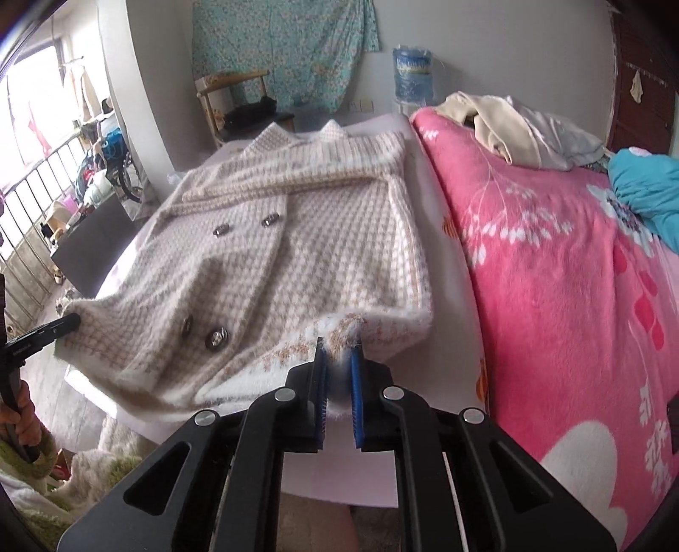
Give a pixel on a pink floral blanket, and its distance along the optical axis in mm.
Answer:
[552,275], 197 mm

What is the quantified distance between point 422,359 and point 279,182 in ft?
1.045

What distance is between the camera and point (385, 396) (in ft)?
0.243

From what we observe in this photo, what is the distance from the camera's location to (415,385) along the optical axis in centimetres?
18.2

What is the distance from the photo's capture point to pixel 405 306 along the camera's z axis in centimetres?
22.7

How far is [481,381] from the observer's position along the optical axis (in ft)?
0.578

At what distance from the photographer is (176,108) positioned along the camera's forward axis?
47.09 inches

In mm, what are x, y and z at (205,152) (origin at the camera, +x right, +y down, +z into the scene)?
(-952, -937, 1559)

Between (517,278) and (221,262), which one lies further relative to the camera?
(221,262)

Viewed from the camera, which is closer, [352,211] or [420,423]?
[420,423]

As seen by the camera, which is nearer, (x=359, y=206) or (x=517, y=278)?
(x=517, y=278)

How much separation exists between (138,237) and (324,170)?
40.0 centimetres

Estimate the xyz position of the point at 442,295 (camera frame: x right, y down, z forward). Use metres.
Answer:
(0.100, 0.014, 0.235)

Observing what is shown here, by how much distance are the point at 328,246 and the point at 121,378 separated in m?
0.280

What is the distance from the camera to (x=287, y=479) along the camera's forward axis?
0.530 feet

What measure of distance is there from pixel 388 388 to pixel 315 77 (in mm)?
1950

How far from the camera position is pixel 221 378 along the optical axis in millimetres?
203

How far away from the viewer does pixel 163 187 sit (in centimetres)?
143.0
